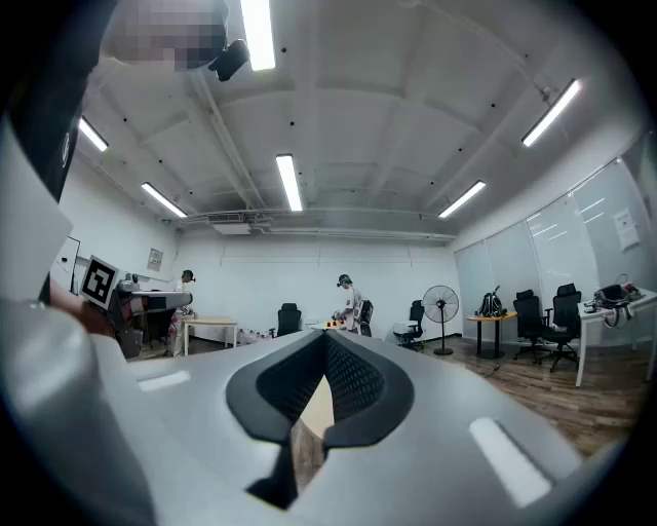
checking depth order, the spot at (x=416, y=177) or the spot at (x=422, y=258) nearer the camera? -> the spot at (x=416, y=177)
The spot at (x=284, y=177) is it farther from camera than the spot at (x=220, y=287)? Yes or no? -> no
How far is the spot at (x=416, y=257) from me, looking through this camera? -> ~4.05 m
